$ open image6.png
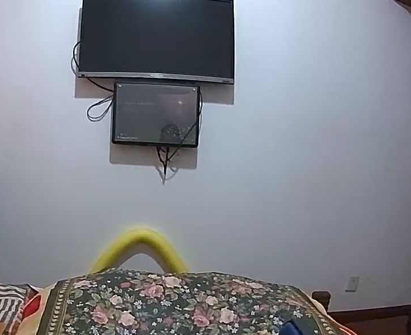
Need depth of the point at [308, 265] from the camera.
187 centimetres.

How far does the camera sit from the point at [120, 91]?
155 centimetres.

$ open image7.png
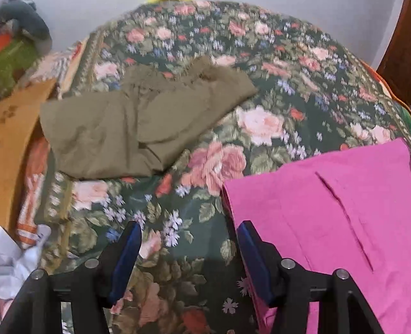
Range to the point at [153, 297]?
11 centimetres.

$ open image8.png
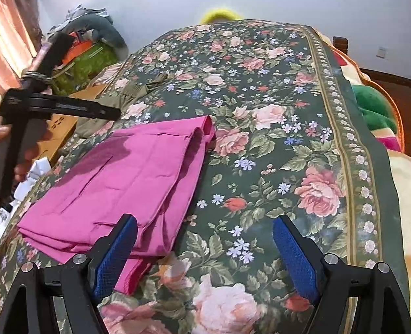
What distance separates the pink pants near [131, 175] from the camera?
22 centimetres.

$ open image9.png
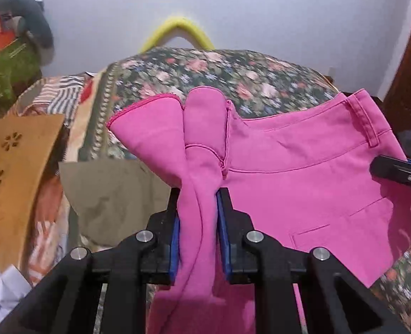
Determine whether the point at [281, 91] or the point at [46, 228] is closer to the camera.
The point at [46, 228].

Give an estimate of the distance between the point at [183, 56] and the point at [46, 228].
58 centimetres.

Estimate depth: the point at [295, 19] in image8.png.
102 centimetres.

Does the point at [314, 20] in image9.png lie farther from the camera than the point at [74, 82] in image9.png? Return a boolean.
True

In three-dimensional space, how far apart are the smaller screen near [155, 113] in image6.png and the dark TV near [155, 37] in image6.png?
37 centimetres.

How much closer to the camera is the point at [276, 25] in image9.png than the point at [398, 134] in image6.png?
76 centimetres.

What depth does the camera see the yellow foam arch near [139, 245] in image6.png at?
167 centimetres.

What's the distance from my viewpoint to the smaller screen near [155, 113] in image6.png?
159 centimetres.

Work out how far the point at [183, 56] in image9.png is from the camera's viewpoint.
59 centimetres.

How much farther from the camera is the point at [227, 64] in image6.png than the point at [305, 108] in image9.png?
111 centimetres.

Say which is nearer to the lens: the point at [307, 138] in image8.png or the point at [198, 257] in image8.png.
The point at [198, 257] in image8.png.

